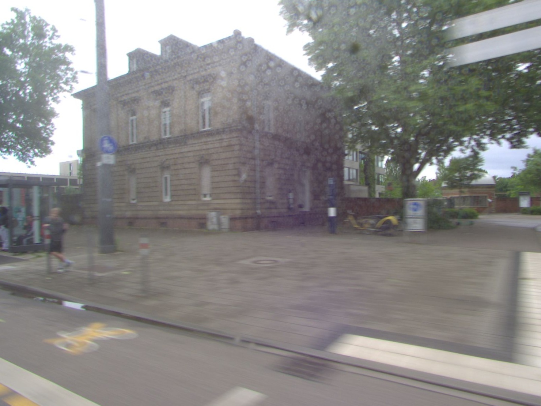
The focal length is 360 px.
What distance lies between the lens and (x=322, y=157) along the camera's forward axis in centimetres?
2637

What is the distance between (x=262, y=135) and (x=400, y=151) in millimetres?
12588

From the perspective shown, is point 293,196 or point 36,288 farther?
point 293,196

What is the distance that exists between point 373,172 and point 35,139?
2309 inches

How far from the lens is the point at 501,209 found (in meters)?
43.4

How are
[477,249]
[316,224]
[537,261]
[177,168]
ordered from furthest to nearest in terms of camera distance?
[316,224] > [177,168] > [477,249] > [537,261]

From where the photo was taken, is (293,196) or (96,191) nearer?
(293,196)

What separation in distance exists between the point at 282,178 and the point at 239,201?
4.11 m

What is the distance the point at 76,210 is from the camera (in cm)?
2933

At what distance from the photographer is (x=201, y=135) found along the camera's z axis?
67.5 feet

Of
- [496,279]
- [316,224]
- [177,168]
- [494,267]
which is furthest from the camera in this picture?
[316,224]

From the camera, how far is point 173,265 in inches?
382

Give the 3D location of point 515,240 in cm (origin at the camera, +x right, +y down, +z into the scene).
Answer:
(1104, 162, 1551)

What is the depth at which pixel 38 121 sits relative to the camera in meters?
28.4

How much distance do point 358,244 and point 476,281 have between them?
6.80 metres

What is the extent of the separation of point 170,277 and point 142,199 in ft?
55.9

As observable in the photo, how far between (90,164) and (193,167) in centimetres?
1135

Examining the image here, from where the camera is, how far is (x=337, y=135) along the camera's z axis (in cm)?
2865

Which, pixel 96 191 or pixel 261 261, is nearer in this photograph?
pixel 261 261

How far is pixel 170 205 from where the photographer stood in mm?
22417

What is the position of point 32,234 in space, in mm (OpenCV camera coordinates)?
(-8485, 1080, 13332)

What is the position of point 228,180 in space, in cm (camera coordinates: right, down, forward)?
(-224, -116, 1955)

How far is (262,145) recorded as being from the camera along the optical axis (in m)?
20.6
